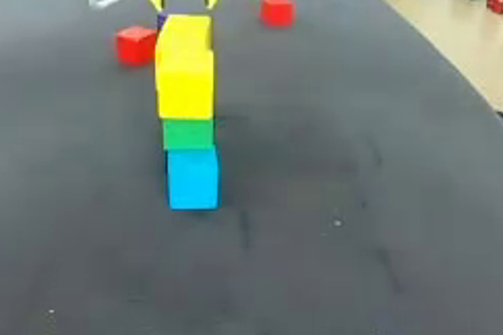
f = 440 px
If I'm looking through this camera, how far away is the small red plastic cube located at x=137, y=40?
41 cm
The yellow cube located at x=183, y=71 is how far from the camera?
23 cm
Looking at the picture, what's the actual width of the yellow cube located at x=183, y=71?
3 cm
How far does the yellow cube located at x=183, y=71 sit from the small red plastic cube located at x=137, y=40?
21 cm
